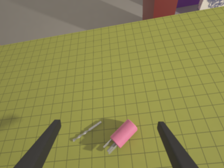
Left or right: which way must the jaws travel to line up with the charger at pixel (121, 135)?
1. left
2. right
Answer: 2. right
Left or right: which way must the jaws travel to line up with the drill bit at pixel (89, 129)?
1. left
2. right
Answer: 1. left
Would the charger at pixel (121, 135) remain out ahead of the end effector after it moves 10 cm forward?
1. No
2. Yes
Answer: 1. No
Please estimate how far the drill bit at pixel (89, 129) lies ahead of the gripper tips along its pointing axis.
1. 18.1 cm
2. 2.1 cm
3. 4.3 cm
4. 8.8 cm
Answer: 4. 8.8 cm
